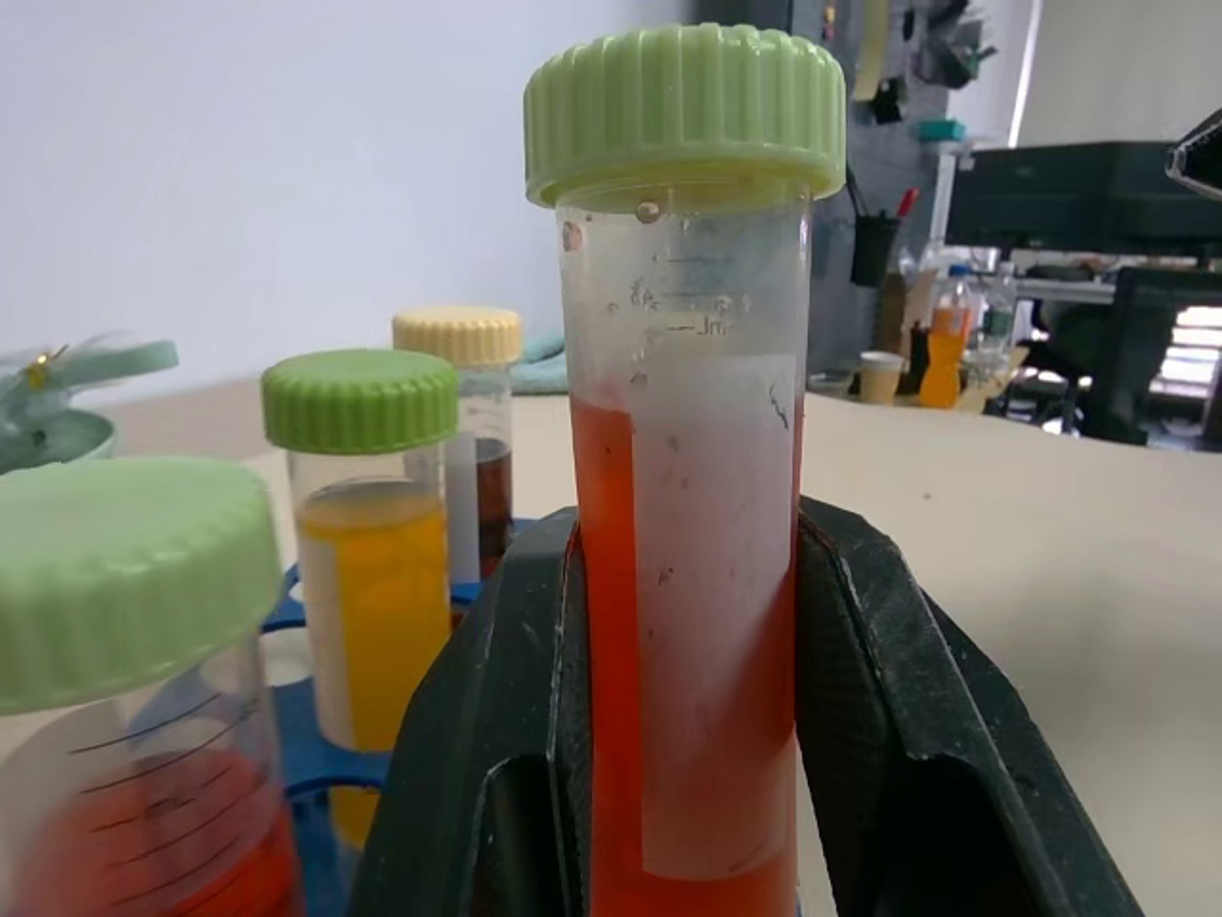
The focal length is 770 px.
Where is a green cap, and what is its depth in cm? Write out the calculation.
Pixel: (337, 402)
Endpoints: (264, 402), (455, 402)
Span in pixels = 455 − 264 = 191 px
Real span ≈ 3.3 cm
Depth = focal length × real span ÷ span in pixels = 770 × 3.3 ÷ 191 = 13.3 cm
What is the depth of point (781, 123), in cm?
7.0
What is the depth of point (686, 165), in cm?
7.0
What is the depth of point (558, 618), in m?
0.072
